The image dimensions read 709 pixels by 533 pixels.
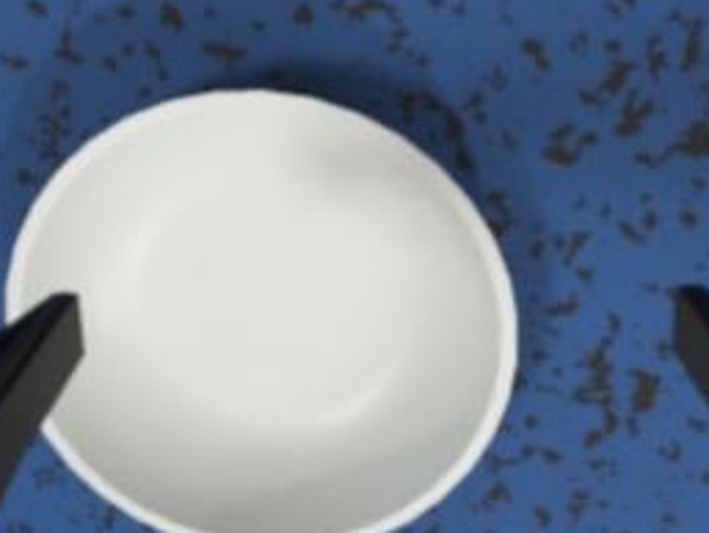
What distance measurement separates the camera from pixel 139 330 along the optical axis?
0.231m

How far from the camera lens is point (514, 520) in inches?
9.87

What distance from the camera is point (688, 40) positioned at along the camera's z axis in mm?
203

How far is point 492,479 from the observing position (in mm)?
247

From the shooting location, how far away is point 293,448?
238 millimetres

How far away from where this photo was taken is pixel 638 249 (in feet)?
0.725
